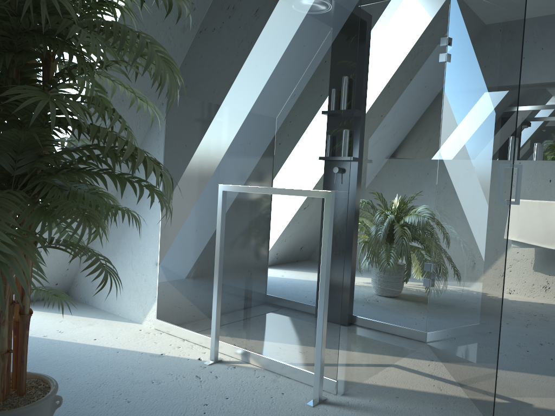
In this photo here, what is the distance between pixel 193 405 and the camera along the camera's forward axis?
187cm

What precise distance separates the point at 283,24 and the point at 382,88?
1010 millimetres

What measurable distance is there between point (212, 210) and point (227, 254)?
0.25 m

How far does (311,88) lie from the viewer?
2112mm

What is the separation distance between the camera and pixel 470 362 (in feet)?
6.84

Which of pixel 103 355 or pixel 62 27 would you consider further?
pixel 103 355

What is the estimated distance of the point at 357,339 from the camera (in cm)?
283

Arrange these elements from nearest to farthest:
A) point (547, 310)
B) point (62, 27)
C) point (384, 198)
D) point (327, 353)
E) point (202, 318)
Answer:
1. point (62, 27)
2. point (327, 353)
3. point (202, 318)
4. point (384, 198)
5. point (547, 310)

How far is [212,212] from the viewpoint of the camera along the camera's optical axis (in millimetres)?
2497

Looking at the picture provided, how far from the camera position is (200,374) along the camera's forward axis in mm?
2169

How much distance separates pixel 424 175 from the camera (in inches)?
111

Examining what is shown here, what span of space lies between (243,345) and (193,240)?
62 cm

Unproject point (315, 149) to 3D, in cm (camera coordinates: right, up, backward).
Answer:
(17, 26, -210)

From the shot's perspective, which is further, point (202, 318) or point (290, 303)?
point (202, 318)

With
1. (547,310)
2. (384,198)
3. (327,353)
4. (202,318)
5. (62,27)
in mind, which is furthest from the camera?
(547,310)

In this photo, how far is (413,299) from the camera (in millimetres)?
2871

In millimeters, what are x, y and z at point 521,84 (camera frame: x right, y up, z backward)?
(2205, 1121, -4350)

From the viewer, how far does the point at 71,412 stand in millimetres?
1757

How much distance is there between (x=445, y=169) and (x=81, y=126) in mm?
2004

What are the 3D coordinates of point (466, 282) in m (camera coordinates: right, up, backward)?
(0.86, -0.34, -2.20)

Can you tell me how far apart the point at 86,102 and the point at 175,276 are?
152 cm

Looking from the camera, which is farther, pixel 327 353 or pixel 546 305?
pixel 546 305

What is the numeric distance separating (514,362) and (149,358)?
190 cm
